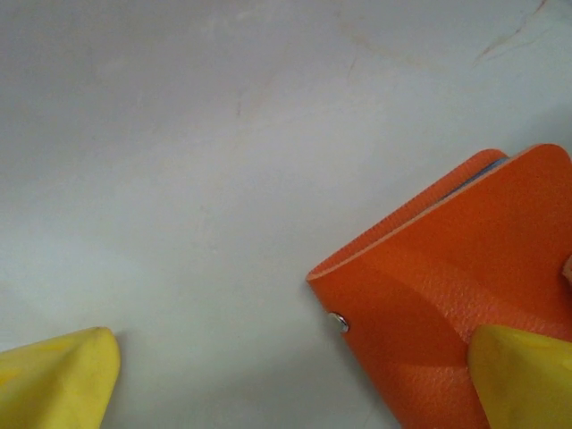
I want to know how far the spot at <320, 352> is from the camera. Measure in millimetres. In camera coordinates, the spot at <320, 352> has a depth of 104 mm.
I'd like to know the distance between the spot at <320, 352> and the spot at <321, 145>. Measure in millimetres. Taking depth into account, the spot at <320, 352> and the spot at <321, 145> are 61 mm apart.
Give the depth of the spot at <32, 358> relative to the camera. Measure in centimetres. From where the picture was taken, the spot at <32, 358> is about 7.4 cm away.
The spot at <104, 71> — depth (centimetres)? The spot at <104, 71> sits 9.7 cm from the camera.
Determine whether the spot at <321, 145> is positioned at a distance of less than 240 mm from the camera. Yes
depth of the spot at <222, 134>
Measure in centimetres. From where the picture was taken, the spot at <222, 134> is about 10.0 cm away.
